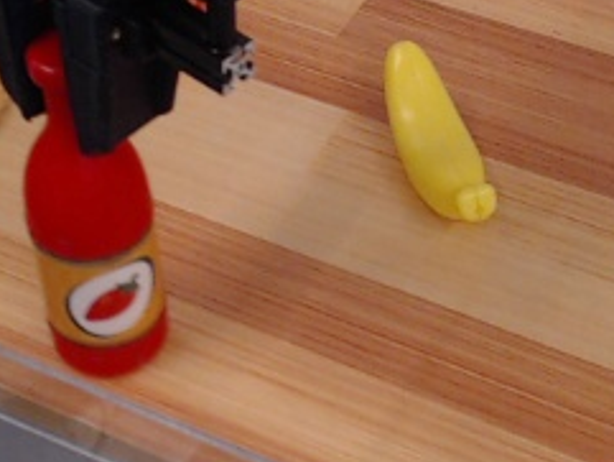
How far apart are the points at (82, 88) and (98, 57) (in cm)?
1.5
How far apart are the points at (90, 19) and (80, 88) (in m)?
0.025
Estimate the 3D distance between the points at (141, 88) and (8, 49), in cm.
3.2
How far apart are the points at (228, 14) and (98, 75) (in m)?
0.038
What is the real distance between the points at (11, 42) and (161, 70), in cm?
3.5
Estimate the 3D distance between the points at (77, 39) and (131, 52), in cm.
1.2
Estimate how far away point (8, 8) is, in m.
0.356
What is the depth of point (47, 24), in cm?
36.9
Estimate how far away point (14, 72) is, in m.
0.368
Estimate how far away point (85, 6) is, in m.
0.328
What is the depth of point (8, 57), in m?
0.364
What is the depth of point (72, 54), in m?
0.341
